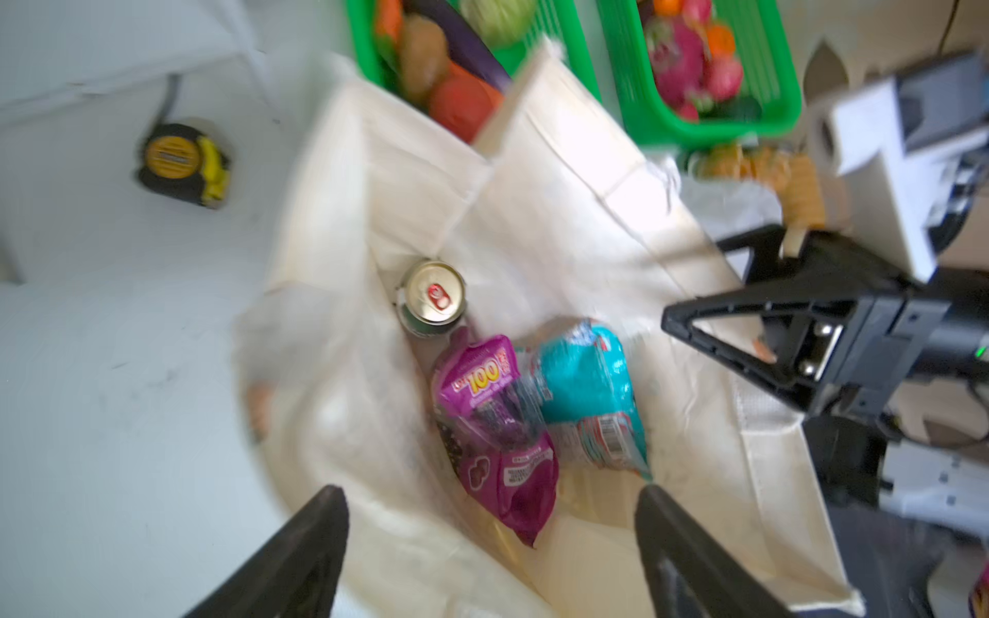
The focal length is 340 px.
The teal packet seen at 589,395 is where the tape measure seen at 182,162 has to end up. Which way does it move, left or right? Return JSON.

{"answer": "right"}

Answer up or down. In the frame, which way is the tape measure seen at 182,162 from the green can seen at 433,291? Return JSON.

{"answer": "up"}

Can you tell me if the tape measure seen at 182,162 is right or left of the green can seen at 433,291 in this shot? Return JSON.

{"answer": "left"}

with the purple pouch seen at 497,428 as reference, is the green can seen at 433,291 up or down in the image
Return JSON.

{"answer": "up"}

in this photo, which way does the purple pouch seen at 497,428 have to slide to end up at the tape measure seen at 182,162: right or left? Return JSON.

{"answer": "left"}

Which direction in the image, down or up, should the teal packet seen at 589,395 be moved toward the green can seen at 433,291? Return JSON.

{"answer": "up"}

